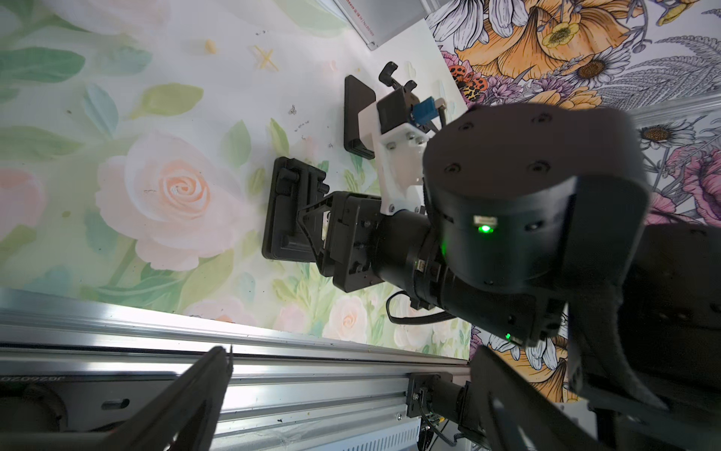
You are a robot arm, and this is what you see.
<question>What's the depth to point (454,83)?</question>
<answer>Estimated at 0.722 metres.</answer>
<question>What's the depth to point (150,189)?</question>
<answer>Estimated at 0.208 metres.</answer>
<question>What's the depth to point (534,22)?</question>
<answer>Estimated at 0.591 metres.</answer>
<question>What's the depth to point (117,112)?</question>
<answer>Estimated at 0.195 metres.</answer>
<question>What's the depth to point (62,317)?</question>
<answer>Estimated at 0.168 metres.</answer>
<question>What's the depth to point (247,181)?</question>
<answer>Estimated at 0.267 metres.</answer>
